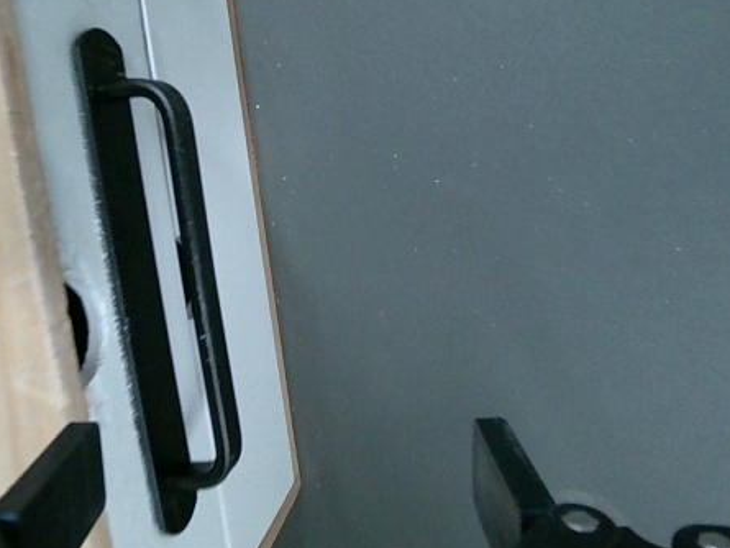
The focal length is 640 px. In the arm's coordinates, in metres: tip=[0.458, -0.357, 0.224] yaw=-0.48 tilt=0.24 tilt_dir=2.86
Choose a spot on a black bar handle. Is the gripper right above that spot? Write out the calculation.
Black bar handle: pixel (179, 248)
Where the gripper would land: (404, 272)
Error right in the picture: about -0.069 m
Error up in the picture: about 0.041 m
Picture right, in the arm's axes = (cos(yaw), sin(yaw)) = (cos(-0.48), sin(-0.48)) = (0.887, -0.462)
Picture up, in the arm's axes = (-sin(yaw), cos(yaw)) = (0.462, 0.887)
Move = error right * picture right + error up * picture up = -0.069 * (0.887, -0.462) + 0.041 * (0.462, 0.887) = (-0.042, 0.068) m
New position = tip + move = (0.458, -0.357) + (-0.042, 0.068) = (0.416, -0.289) m
Length of the move = sqrt((-0.042)^2 + 0.068^2) = 0.080 m
Lined up (within 0.02 m)? 0.080 >= 0.02, so no
